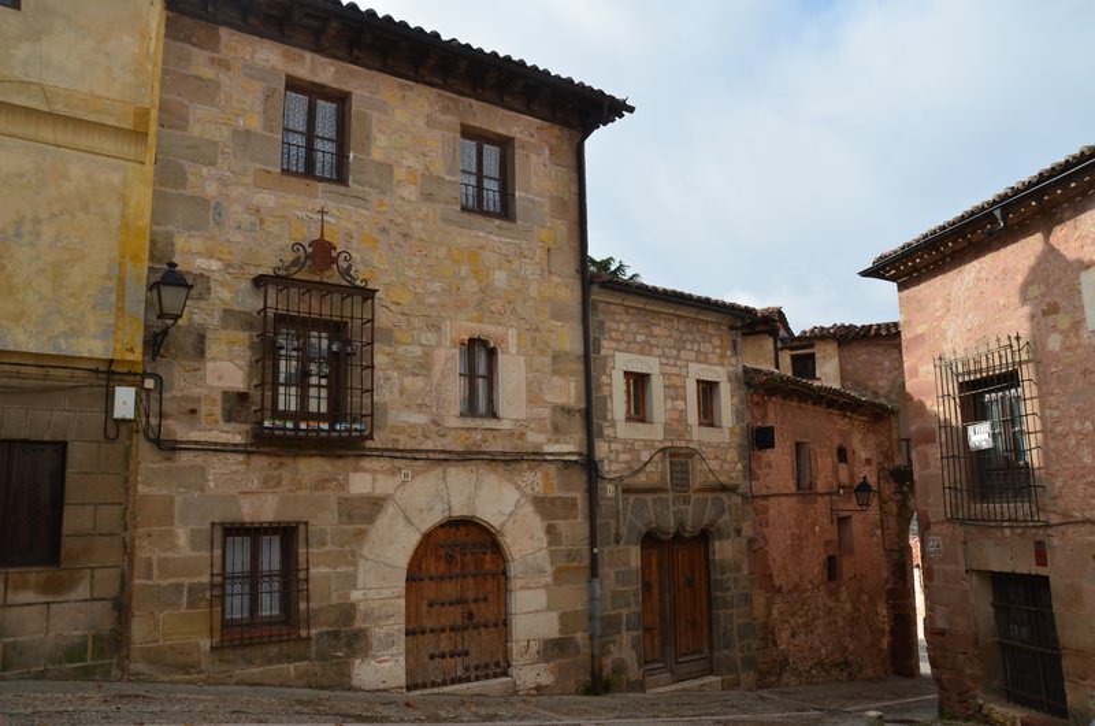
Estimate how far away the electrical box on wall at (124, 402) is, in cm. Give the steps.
Endpoints: (124, 385), (124, 420)
Physical span: about 30.7 cm
Span in the image = 420 - 385 = 35 px
Focal length: about 910 px
Distance = focal length * physical span / span in the image = 910 * 30.7 / 35 = 798.2 cm
